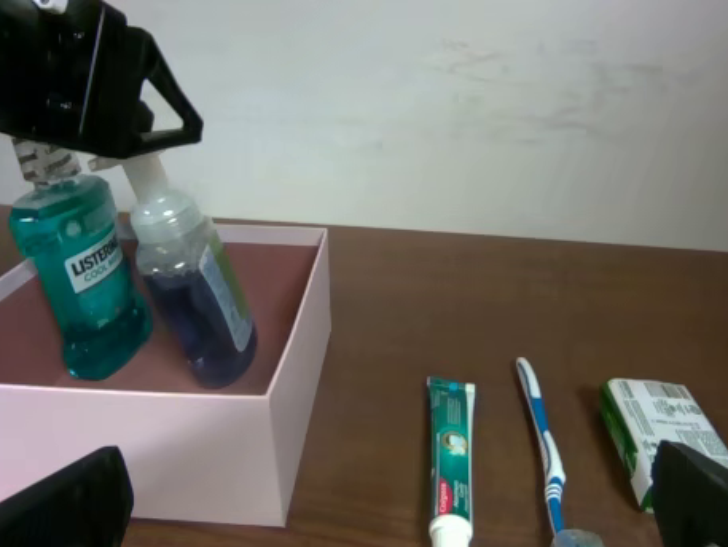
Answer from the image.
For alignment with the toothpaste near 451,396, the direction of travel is right.
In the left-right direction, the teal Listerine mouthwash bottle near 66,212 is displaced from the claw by 19.4 cm to the left.
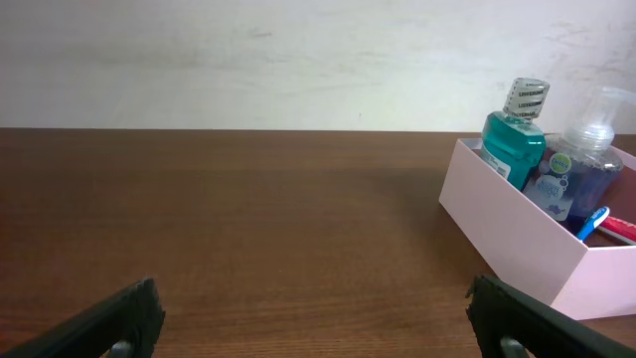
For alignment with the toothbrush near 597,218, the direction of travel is right.
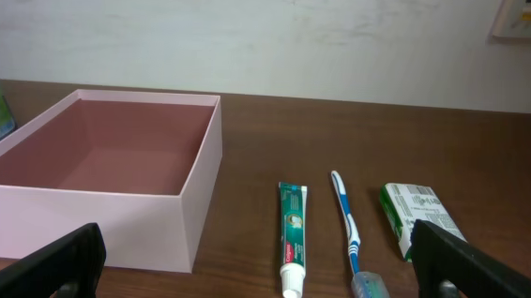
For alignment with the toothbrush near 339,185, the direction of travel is right.
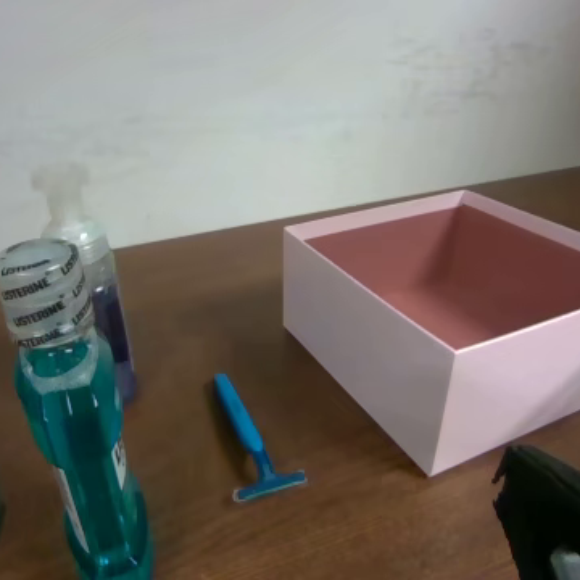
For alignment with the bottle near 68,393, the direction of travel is left.
